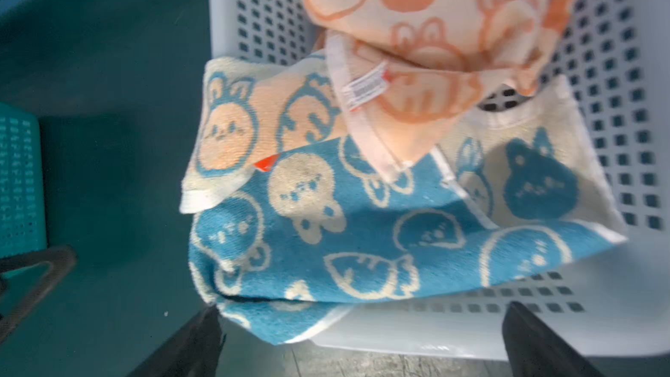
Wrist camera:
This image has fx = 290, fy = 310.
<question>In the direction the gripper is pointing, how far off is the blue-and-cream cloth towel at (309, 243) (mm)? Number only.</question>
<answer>88</answer>
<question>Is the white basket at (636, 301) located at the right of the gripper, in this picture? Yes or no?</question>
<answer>yes</answer>
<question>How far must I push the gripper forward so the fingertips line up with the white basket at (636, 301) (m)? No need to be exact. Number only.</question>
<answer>0.04</answer>
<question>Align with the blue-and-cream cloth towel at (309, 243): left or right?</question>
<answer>left</answer>
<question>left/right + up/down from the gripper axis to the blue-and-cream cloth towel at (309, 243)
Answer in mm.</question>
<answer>left 28, down 44</answer>
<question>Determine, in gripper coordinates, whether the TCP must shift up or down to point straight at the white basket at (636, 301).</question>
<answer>down</answer>
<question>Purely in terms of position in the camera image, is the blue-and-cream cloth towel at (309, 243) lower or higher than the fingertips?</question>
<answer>higher</answer>
